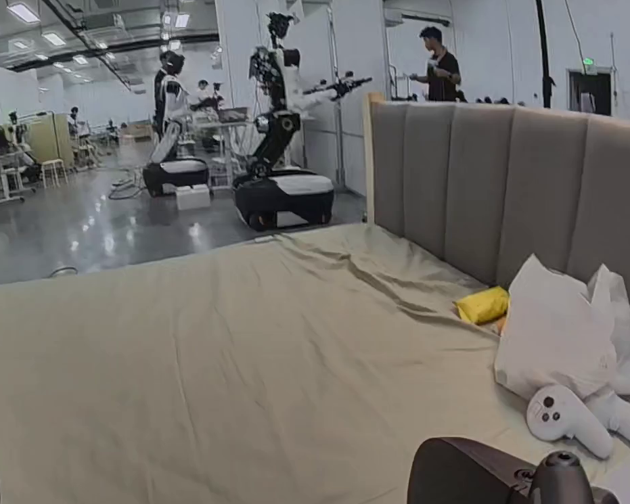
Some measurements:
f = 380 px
In this photo, of the spot at <379, 325> and the spot at <93, 102>, the more distant one is the spot at <93, 102>.
Between the spot at <171, 42> and the spot at <533, 320>, the object deeper in the scene is the spot at <171, 42>.
The camera sees the spot at <305, 149> at a depth of 431.5 centimeters.
Of the spot at <86, 498> and the spot at <32, 414>, the one with the larger depth is the spot at <32, 414>.
The estimated distance from the spot at <171, 42> to the spot at <379, 325> is 672.7 centimeters.
In the real scene, the spot at <305, 149> and the spot at <32, 414> are separated by 417.6 centimeters, point to point.
